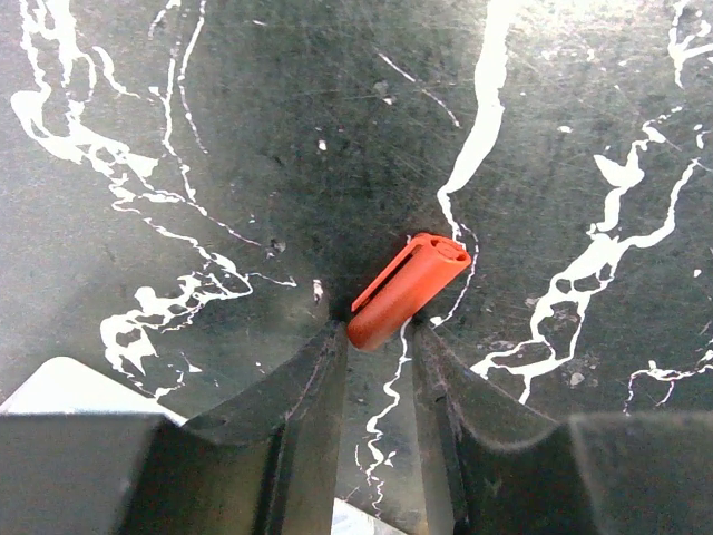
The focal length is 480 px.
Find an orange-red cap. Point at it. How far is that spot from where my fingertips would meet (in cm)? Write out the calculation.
Where the fingertips would meet: at (376, 329), depth ≈ 14.9 cm
Orange-red cap: at (409, 288), depth ≈ 12.8 cm
Forward = object depth - fingertip depth = 12.8 - 14.9 = -2.1 cm
Right of the fingertips ≈ 0.9 cm
Down from the fingertips ≈ -1.4 cm
Total distance = √(forward² + right² + down²) = √((-2.1)² + 0.9² + (-1.4)²) = 2.7 cm
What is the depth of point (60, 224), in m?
0.12
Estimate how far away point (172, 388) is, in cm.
16.7
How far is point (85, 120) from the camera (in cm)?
10.8
